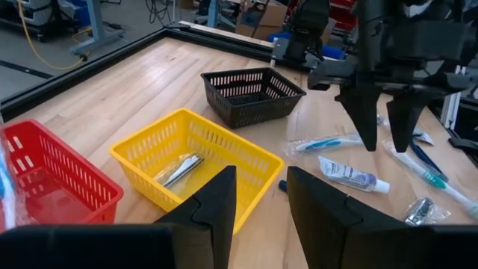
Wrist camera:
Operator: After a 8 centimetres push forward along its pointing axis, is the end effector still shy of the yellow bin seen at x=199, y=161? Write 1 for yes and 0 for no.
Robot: 1
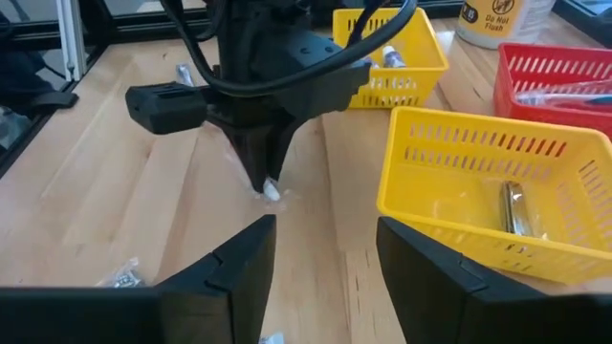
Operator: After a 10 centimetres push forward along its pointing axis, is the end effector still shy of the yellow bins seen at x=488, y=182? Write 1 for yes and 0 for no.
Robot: 1
